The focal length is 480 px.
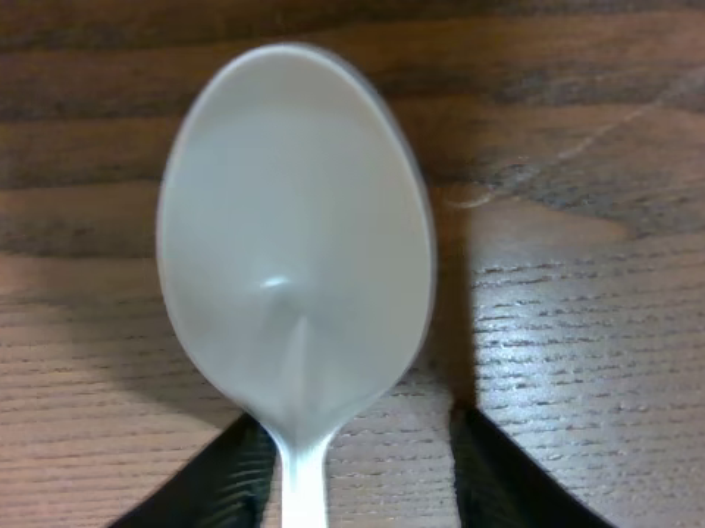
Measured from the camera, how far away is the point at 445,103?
6.6 centimetres

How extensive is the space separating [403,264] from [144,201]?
0.133 feet

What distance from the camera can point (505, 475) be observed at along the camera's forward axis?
6.5 cm

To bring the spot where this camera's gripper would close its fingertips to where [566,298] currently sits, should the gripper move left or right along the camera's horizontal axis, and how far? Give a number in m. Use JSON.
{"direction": "right", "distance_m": 0.037}

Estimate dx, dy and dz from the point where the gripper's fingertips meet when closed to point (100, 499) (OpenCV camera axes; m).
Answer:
(-0.057, 0.019, 0.012)

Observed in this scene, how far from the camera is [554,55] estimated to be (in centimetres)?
6.3

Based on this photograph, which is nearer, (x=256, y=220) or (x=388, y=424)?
(x=256, y=220)

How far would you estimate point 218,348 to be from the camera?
0.260 feet

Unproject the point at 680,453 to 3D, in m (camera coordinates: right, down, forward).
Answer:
(0.070, 0.041, 0.100)

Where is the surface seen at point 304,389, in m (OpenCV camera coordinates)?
(-0.008, 0.021, 0.082)

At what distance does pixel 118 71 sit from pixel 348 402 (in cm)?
6.2

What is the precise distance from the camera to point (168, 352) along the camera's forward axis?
8.7 centimetres

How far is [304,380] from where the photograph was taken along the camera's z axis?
8.1cm

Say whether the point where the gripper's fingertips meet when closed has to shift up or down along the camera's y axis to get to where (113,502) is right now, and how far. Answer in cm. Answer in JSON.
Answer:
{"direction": "down", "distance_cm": 2.0}

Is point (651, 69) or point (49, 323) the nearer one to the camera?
point (651, 69)

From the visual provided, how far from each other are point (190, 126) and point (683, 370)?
0.096 m

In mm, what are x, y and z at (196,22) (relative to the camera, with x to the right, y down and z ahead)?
(-20, -31, 61)

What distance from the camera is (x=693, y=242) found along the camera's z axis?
0.249 ft

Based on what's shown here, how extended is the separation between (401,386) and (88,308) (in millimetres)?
58

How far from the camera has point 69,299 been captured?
0.081 m

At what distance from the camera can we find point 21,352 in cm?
8.7

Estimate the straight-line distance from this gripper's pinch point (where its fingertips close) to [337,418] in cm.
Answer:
1.2

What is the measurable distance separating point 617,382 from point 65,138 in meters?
0.103

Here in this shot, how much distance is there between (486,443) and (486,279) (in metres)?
0.026
